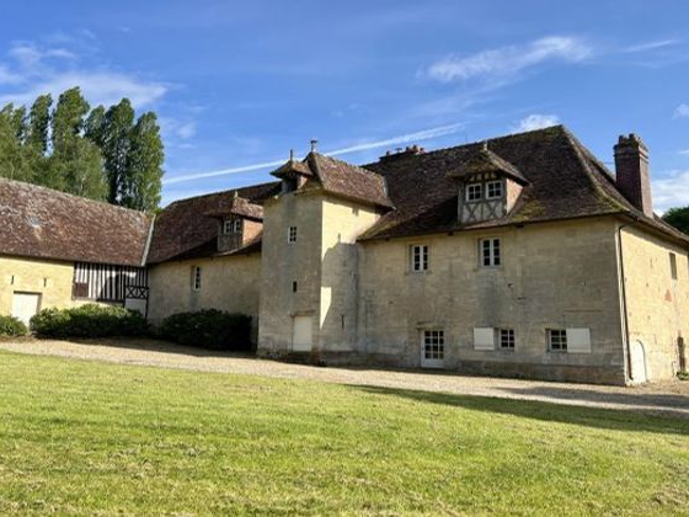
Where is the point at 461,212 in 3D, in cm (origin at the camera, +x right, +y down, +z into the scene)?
(367, -144, 1930)

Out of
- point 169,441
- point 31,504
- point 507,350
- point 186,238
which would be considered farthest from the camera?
point 186,238

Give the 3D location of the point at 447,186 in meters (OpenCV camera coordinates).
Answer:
(3.56, -2.50, 21.42)

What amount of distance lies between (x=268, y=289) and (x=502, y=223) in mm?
8377

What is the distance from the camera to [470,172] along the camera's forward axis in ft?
61.9

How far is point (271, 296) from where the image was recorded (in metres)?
21.5

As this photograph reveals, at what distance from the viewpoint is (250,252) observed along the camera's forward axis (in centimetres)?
2391

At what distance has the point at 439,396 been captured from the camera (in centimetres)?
1113

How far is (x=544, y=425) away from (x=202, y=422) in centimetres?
460

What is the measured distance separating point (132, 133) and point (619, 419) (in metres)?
43.2

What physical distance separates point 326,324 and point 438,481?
15073 mm

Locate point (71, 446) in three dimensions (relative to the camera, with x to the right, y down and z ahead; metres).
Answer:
(-2.55, 1.76, 5.61)

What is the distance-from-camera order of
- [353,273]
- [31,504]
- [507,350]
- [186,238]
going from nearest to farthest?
[31,504] < [507,350] < [353,273] < [186,238]

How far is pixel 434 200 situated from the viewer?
21089mm

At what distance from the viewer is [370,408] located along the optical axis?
28.9 ft

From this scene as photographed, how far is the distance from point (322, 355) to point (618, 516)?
1547 centimetres

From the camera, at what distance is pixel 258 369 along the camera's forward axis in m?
15.6

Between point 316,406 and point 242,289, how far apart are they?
53.2 feet

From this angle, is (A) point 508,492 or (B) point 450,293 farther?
(B) point 450,293

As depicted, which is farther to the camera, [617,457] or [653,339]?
[653,339]

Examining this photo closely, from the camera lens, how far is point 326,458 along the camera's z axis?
573 cm

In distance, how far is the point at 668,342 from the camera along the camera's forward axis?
64.8 feet
